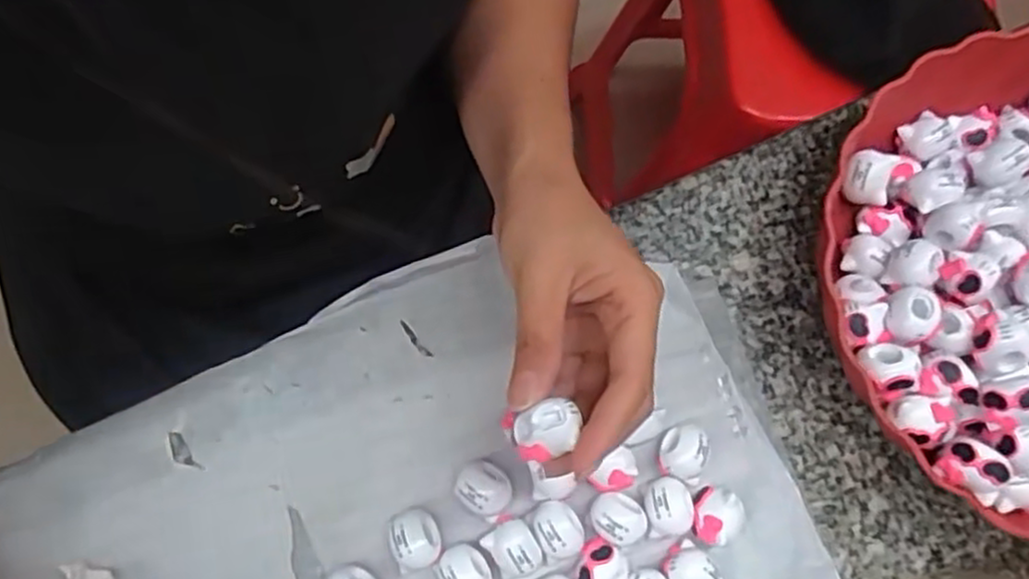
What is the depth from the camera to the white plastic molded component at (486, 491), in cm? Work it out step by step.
Edges: (460, 470), (508, 506)
Physical size across the view ≈ 2.7 cm
Size in the image = √((508 - 460)² + (506 - 470)²) = 60 px
Focal length ≈ 730 px
Distance from the camera = focal length × physical size / size in the image = 730 × 2.7 / 60 = 32.9 cm
